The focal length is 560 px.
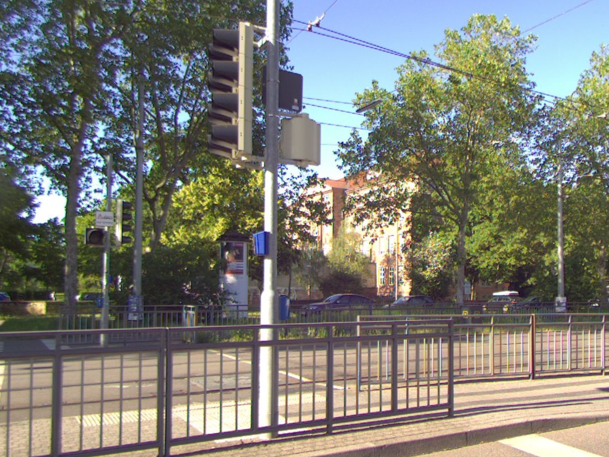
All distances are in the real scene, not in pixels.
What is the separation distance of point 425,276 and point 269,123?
49.0 metres

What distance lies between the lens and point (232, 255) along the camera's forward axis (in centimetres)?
2654

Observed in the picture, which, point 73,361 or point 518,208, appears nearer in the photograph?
point 73,361

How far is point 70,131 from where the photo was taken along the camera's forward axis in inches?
815

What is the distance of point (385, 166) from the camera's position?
110ft

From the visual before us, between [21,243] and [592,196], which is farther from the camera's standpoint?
[21,243]

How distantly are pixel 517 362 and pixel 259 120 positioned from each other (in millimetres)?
6575

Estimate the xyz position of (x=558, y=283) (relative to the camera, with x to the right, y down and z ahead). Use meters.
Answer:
(15.22, 3.12, 32.06)

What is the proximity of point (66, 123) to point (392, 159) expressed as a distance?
19606 mm

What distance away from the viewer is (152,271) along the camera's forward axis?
72.5ft

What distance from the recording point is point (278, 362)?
9.56m

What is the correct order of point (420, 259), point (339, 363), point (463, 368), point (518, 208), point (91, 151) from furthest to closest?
point (420, 259)
point (518, 208)
point (91, 151)
point (339, 363)
point (463, 368)

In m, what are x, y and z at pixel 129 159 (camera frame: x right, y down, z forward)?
(-7.39, -2.77, 24.87)

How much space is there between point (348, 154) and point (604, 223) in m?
20.8

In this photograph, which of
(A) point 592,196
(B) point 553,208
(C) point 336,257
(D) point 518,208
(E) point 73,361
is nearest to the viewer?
(E) point 73,361

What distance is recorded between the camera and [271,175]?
5.04 m

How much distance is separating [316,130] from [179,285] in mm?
19297

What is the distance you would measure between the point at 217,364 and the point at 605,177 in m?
35.1

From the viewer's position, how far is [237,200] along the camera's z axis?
4212cm

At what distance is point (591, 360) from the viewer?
30.7 ft

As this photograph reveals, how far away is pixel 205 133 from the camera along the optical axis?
499 centimetres

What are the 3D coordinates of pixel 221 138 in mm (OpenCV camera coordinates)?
(-711, -745, 4995)

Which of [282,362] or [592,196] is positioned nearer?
[282,362]
